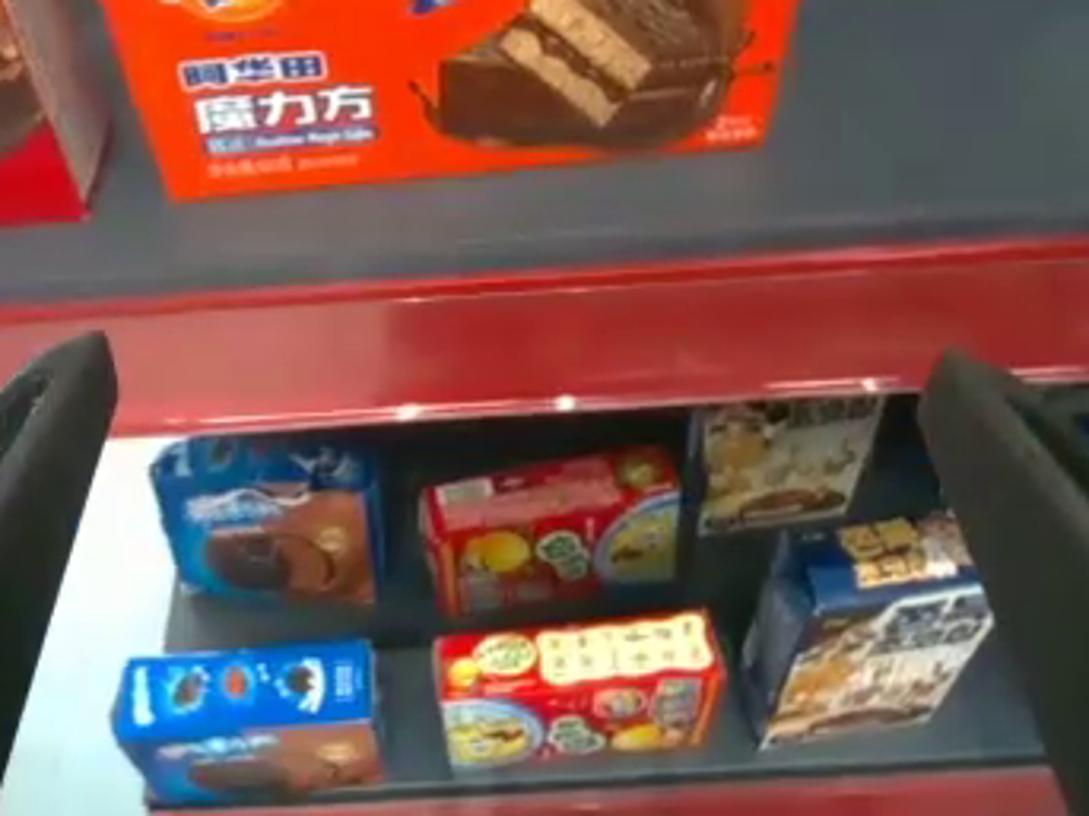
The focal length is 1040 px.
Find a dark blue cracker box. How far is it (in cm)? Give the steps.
Location: (239, 725)
Edges: (116, 735), (376, 713)
Size in pixels = √((376 - 116)² + (735 - 713)²) = 261 px
Physical size ≈ 12.9 cm
Depth = focal length · physical size / size in pixels = 1040 · 12.9 / 261 = 51.4 cm
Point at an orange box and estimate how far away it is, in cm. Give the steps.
Location: (411, 14)
Edges: (112, 26), (788, 26)
Size in pixels = 788 - 112 = 676 px
Physical size ≈ 16.4 cm
Depth = focal length · physical size / size in pixels = 1040 · 16.4 / 676 = 25.2 cm
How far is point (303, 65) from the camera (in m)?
0.26
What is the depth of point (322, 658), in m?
0.52
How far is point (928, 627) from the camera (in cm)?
48.7
